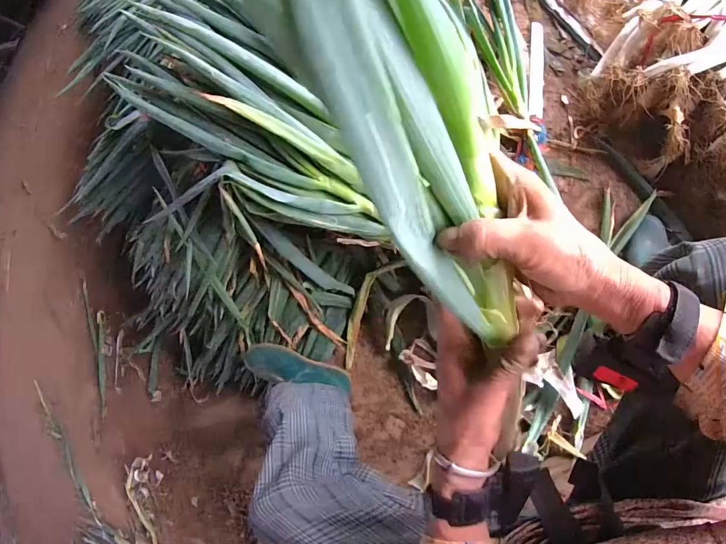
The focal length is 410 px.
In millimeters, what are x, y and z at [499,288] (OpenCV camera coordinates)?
(88, 11, 255)

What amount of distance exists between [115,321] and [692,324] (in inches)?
63.61

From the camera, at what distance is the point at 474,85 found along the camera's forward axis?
0.637 meters

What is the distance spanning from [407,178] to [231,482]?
3.634 ft

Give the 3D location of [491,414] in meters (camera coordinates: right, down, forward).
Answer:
(0.090, 0.103, 0.273)

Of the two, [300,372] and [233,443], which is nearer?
[300,372]

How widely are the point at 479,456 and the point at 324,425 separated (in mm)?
359

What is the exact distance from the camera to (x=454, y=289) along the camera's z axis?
24.7 cm

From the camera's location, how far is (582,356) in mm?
261

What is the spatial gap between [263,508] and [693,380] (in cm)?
47.0

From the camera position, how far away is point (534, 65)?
0.761 metres

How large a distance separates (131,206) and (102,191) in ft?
0.312

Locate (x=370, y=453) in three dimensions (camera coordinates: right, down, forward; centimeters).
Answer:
(1.2, 40.8, 86.3)

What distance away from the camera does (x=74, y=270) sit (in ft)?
5.078

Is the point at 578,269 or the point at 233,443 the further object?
the point at 233,443

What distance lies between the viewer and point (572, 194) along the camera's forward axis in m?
0.716

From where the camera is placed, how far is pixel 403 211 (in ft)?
0.704

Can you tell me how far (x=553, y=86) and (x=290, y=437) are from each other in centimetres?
83.8

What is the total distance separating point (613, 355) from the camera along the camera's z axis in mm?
250

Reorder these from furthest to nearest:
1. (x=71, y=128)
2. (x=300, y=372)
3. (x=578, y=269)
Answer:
(x=71, y=128) → (x=300, y=372) → (x=578, y=269)

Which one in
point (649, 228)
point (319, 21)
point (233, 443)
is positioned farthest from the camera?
point (233, 443)

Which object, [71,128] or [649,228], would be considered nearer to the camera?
[649,228]

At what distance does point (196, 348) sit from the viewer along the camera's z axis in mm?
1099
